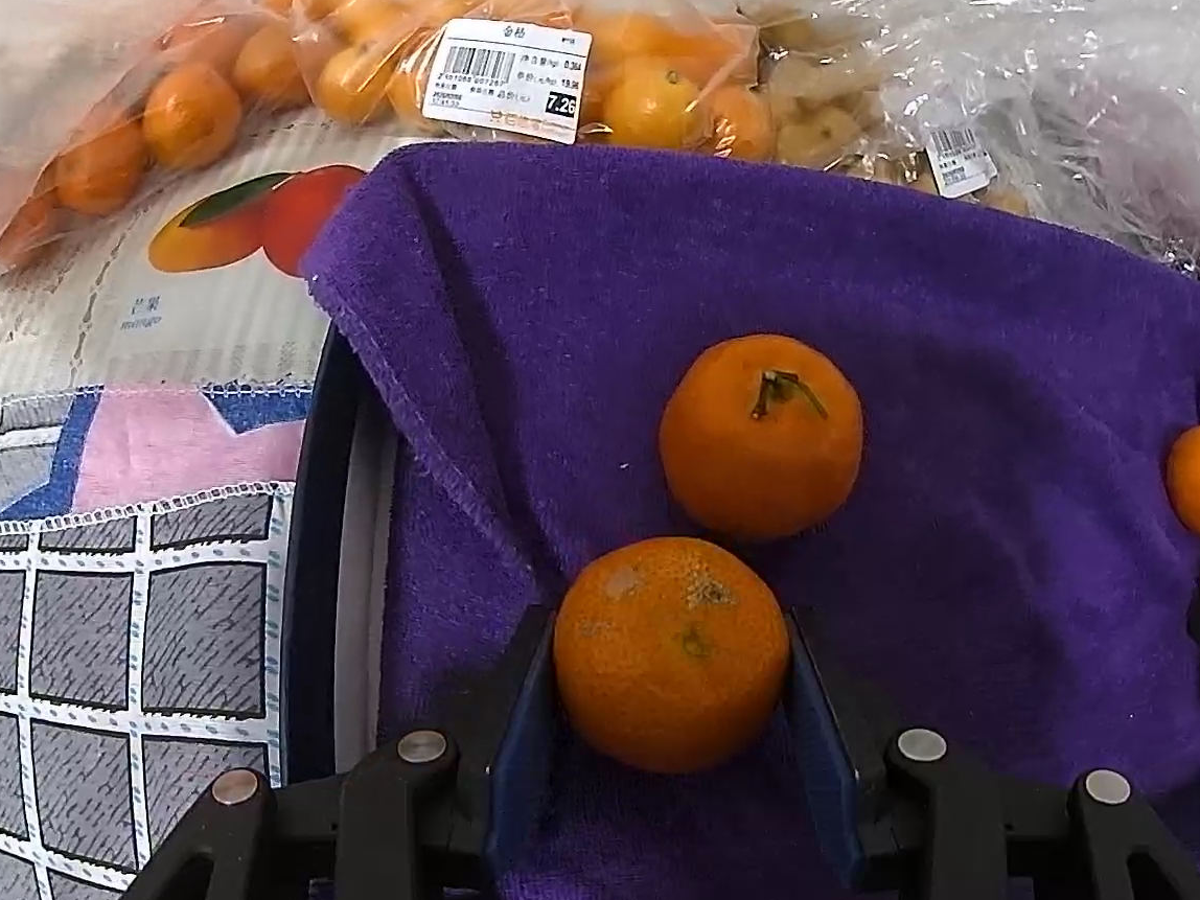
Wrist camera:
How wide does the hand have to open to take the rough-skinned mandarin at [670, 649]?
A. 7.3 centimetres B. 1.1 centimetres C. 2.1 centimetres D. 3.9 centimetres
D.
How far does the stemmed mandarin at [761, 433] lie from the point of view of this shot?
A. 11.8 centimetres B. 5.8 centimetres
A.
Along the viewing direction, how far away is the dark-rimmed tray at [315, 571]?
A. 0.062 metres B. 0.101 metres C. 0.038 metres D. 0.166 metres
B.
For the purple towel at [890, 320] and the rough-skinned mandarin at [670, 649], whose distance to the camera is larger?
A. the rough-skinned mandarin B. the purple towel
B.
